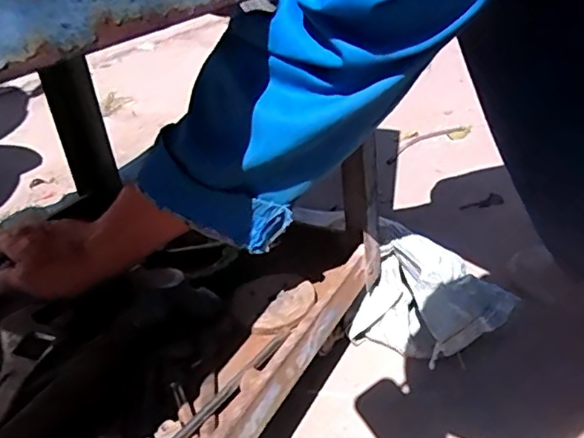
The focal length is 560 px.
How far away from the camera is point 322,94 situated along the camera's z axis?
14.62 inches

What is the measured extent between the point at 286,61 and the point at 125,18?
0.138 meters

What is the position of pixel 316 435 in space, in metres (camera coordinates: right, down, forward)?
(0.023, 0.202, 0.523)

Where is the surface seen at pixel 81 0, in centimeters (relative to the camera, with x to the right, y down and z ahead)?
(-8.4, -8.8, 23.1)

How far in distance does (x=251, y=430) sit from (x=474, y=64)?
33.0cm

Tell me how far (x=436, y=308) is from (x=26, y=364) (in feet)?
1.202

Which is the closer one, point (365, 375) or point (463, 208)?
point (365, 375)

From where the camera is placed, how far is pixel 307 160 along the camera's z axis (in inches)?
15.80

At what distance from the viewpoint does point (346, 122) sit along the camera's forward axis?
0.375 m

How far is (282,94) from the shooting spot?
374 mm

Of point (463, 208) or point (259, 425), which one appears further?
point (463, 208)

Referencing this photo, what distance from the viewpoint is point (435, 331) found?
530 mm

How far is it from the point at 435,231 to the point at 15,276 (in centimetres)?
52.8

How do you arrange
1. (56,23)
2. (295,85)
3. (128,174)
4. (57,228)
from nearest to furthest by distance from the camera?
(56,23) < (295,85) < (57,228) < (128,174)

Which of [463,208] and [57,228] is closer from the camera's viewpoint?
[57,228]

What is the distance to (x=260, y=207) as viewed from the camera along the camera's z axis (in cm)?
43.2

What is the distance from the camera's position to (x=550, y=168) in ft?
1.561

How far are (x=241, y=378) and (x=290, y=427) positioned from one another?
4.51 inches

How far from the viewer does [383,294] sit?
1.953 feet

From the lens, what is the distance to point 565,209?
49.3cm

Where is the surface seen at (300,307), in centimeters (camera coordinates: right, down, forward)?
(0.9, 8.3, 52.7)

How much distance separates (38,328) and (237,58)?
0.305 m

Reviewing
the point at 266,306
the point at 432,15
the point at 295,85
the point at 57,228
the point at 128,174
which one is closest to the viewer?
the point at 432,15
